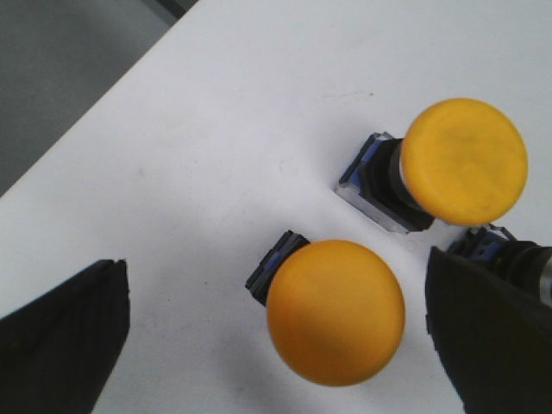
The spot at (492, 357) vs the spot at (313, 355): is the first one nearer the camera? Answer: Yes
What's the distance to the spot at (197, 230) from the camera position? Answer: 7.4 inches
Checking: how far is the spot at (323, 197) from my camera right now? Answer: 7.8 inches
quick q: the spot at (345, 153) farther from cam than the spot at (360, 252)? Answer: Yes
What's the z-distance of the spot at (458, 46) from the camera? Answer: 8.4 inches
